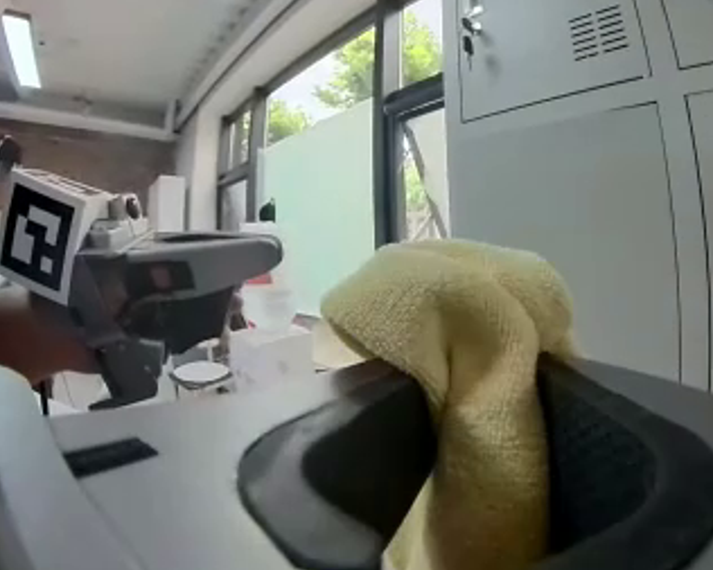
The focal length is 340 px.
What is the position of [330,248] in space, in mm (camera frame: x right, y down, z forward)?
(-165, -221, 2219)

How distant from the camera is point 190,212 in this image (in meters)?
3.652

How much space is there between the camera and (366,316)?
94 mm

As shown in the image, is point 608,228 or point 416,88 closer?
point 608,228

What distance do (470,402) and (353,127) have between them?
2.023m

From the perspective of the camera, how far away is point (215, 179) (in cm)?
375.2

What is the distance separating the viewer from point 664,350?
0.854 feet

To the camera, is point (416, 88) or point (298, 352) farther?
point (298, 352)

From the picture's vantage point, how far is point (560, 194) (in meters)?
0.322

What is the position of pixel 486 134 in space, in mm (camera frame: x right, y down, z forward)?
(163, -196, 392)

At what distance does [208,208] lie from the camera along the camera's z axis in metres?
3.760

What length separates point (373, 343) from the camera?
0.092 metres

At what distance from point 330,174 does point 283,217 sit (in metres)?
0.732

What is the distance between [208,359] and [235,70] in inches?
88.21

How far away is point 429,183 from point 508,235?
1276 millimetres

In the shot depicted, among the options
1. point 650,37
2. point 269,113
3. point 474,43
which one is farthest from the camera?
point 269,113

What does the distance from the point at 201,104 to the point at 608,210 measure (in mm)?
4167

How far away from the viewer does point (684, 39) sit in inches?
6.68

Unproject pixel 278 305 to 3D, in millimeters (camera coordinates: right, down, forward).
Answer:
(-357, 97, 1683)

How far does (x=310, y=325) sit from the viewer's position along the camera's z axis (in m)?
2.634

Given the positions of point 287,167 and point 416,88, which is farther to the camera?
point 287,167

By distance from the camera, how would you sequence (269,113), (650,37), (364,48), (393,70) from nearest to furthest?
(650,37)
(393,70)
(364,48)
(269,113)

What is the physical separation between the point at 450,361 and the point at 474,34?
1.601ft
